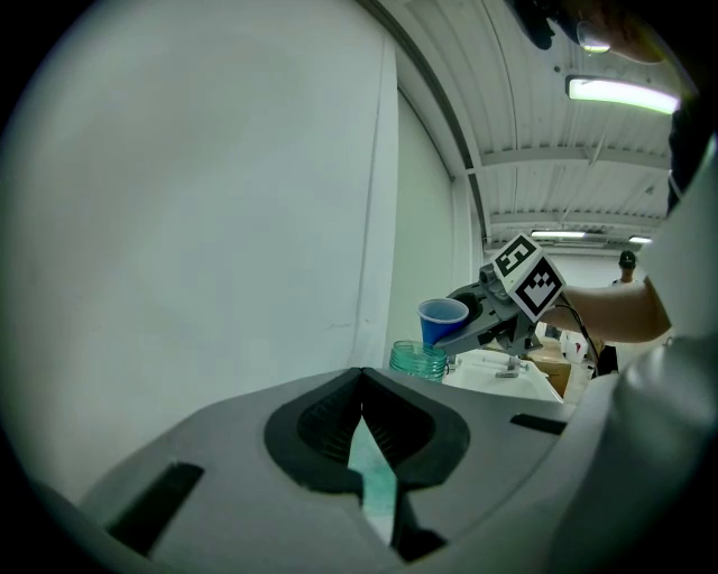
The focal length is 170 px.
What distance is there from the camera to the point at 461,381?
0.59 metres

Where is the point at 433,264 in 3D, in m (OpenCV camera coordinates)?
(0.489, -0.141, 1.045)

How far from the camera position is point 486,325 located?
17.4 cm

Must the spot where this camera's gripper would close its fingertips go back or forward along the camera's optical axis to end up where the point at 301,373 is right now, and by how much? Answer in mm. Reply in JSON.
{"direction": "forward", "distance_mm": 89}

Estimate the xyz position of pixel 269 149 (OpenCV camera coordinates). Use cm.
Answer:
(-10.3, -15.9, 15.3)

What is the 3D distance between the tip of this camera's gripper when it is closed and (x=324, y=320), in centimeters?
12.9

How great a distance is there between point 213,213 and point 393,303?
59.9 cm

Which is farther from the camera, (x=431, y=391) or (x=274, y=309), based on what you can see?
(x=274, y=309)

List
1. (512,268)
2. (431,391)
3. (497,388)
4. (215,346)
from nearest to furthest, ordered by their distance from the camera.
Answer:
(431,391) → (215,346) → (512,268) → (497,388)

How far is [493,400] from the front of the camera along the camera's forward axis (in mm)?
50

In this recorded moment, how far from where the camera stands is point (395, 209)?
0.35m

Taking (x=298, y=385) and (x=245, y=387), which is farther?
(x=245, y=387)

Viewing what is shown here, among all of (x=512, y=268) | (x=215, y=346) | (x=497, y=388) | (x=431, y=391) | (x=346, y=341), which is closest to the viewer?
(x=431, y=391)

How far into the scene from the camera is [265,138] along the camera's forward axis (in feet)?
0.48

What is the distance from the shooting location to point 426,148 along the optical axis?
3.452 ft

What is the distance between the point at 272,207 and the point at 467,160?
94.99 inches

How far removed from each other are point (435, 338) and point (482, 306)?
7.8cm

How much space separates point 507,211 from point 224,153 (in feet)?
12.99

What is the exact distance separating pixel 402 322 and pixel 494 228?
144.65 inches

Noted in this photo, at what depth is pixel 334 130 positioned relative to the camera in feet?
0.72

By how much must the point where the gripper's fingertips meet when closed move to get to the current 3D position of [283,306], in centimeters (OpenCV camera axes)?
(-9.3, -2.9, 7.2)

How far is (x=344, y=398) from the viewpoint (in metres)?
0.08

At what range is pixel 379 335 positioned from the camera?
32.5 cm

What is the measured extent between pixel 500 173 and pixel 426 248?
2.19m

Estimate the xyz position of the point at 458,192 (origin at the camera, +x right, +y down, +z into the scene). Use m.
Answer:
(1.157, -1.086, 1.653)

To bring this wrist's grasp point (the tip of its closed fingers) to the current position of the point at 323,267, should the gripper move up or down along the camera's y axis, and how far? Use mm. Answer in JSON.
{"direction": "up", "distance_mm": 78}

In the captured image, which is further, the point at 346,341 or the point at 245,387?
the point at 346,341
